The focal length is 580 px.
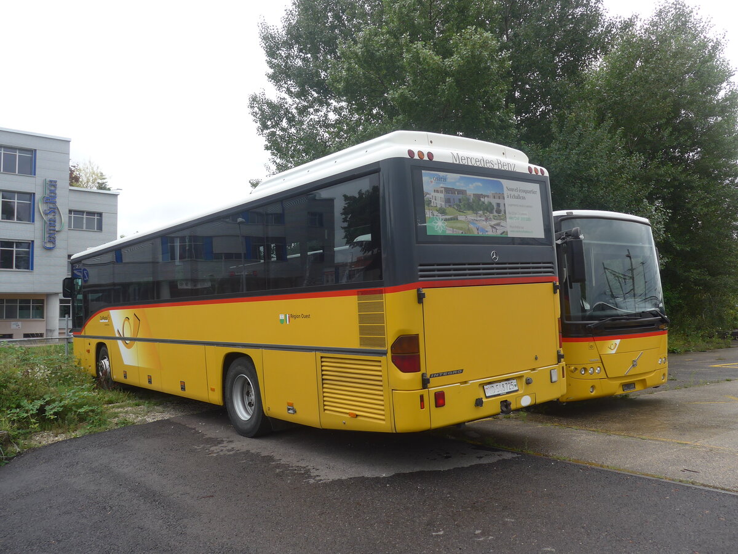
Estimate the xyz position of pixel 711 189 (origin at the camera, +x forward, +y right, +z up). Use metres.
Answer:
(20.55, 12.14, 3.10)

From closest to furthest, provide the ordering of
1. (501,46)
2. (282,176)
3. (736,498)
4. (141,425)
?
1. (736,498)
2. (282,176)
3. (141,425)
4. (501,46)

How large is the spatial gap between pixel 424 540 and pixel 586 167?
45.2ft

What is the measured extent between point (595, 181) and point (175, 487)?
13909mm

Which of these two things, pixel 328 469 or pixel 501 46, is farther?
pixel 501 46

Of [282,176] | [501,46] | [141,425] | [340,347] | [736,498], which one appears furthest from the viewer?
[501,46]

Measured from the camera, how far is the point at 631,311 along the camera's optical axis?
8273mm

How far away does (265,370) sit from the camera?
7.15m

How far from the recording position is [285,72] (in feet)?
77.0

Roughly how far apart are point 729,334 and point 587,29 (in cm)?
1383

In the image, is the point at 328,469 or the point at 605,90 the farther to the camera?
the point at 605,90

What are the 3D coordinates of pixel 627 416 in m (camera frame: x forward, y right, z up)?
(8.33, 3.71, -2.00)

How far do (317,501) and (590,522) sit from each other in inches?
87.9

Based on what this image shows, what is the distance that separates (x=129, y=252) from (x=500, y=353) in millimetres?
7549

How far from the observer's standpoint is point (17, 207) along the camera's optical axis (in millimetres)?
42031

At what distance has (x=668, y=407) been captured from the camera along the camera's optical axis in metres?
8.82

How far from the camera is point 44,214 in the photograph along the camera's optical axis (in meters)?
42.8

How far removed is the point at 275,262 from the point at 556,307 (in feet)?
11.0

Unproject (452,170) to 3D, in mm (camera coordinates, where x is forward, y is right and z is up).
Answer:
(5883, 845, 1082)

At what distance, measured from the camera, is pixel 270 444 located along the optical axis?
730 centimetres

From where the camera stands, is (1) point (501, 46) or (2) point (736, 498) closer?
(2) point (736, 498)

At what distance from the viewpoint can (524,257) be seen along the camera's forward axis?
645cm

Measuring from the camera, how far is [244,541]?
14.1 feet
